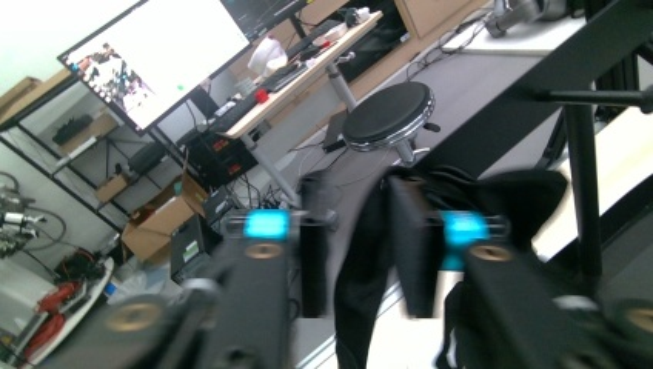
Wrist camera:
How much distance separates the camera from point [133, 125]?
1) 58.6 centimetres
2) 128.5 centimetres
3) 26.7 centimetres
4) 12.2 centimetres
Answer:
2)
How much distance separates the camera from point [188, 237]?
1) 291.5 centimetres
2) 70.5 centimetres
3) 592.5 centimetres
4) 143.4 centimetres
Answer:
4)
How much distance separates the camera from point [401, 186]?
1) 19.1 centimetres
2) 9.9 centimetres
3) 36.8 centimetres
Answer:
2)
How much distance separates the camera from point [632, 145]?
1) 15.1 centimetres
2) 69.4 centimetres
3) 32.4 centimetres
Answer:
3)
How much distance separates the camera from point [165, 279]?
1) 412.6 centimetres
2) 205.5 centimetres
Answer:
2)
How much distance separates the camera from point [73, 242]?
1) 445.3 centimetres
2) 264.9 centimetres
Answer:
2)
